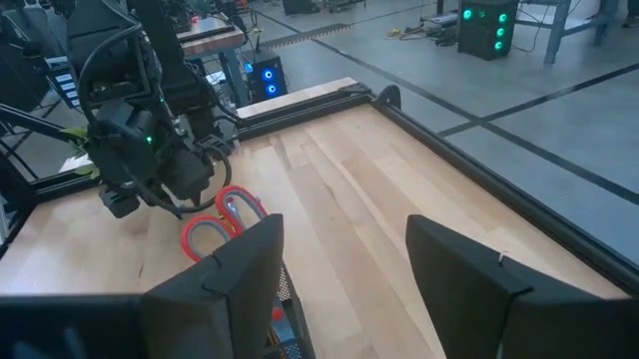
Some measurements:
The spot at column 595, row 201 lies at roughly 55 inches from the camera.
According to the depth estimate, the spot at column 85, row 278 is 17 inches from the camera.
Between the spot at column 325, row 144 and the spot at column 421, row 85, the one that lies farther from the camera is the spot at column 421, row 85.
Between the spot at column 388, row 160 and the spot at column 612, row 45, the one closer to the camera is the spot at column 388, row 160.
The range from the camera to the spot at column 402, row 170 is 20 inches.
